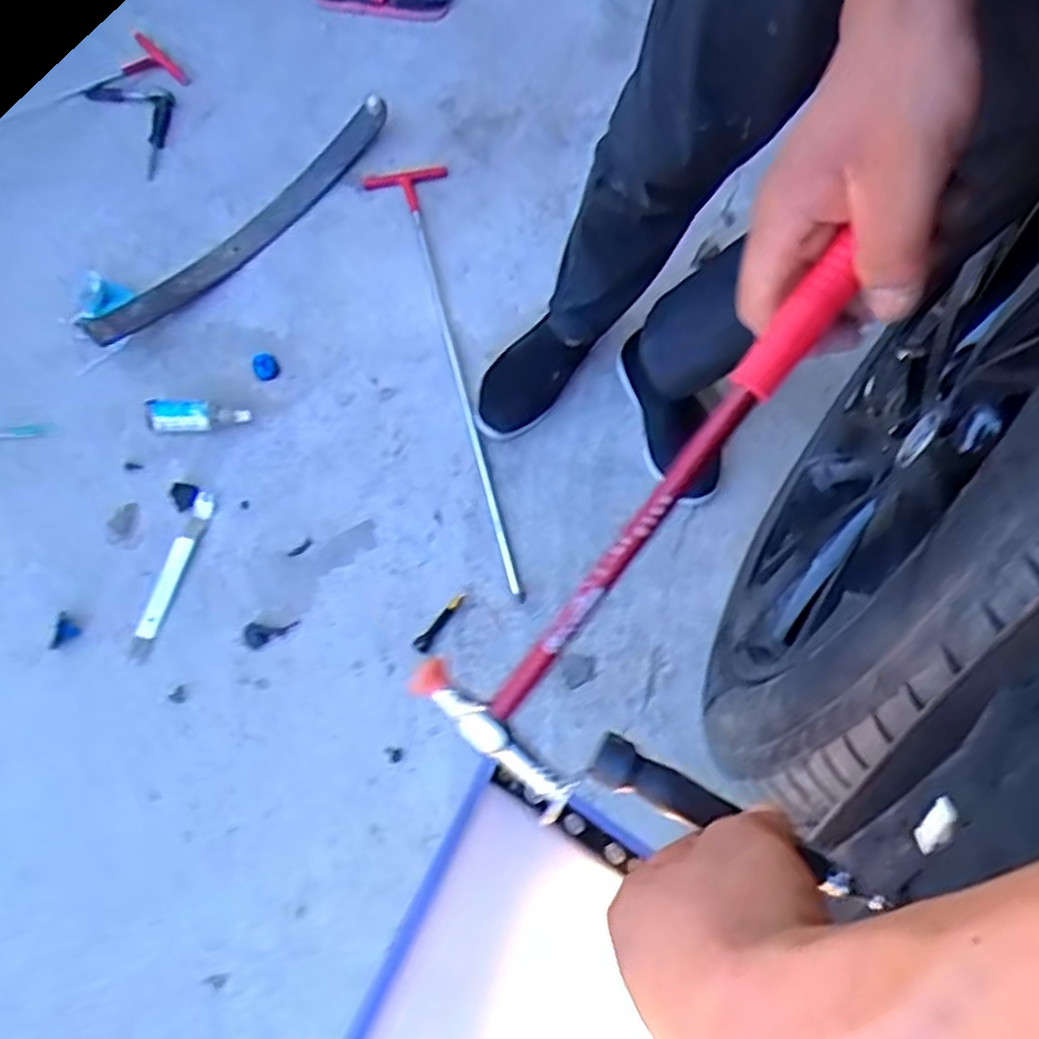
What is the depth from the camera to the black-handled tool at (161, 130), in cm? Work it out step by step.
Edges: (155, 93), (152, 180)
Physical size across the line of sight: about 14.5 cm
Apparent size = sqrt((155 - 152)^2 + (180 - 93)^2) = 87 px
Focal length: about 760 px
Depth = focal length * physical size / apparent size = 760 * 14.5 / 87 = 126.7 cm
